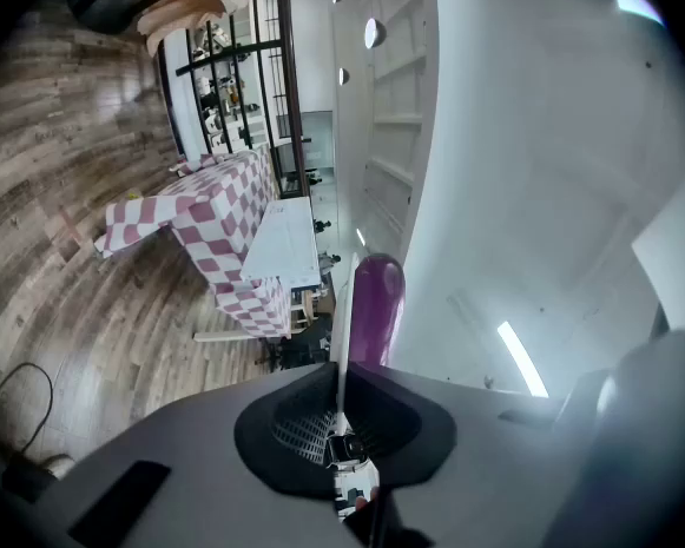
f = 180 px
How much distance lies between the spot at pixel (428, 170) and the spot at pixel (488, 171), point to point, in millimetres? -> Around 886 mm.
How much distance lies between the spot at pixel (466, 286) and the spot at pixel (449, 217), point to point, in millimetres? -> Around 1612 mm.
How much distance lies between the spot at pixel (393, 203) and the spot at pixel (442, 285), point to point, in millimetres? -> Around 3329 mm.
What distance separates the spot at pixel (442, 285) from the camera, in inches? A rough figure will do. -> The camera is 118 in from the spot at pixel (442, 285).
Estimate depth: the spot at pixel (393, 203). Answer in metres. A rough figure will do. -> About 5.26 m from the camera.
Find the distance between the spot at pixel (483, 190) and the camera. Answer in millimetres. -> 1764 mm or so.
